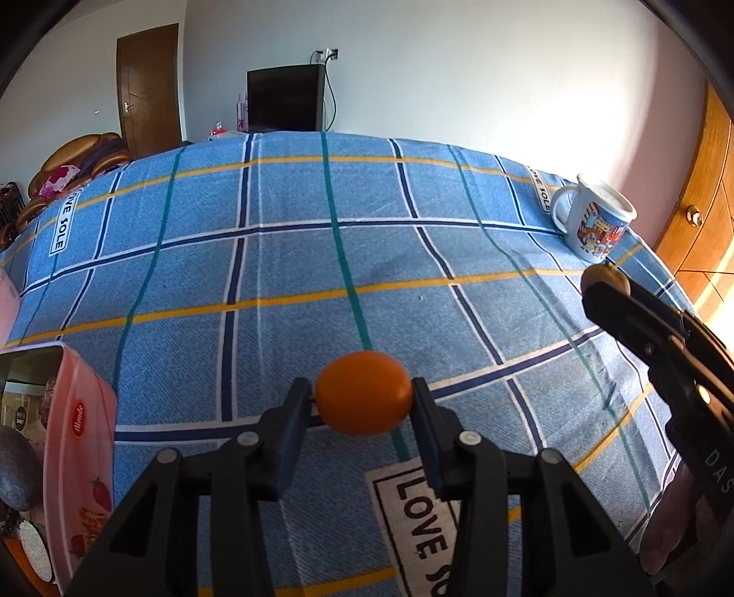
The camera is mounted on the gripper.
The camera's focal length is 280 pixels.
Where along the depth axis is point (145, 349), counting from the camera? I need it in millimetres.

132 mm

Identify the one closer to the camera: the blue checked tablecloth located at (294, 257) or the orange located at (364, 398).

the orange

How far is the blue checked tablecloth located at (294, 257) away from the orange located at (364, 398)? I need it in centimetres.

13.2 cm

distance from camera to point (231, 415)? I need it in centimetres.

11.8 cm

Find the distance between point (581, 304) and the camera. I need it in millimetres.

207 mm

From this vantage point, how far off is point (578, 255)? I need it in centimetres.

28.4 cm

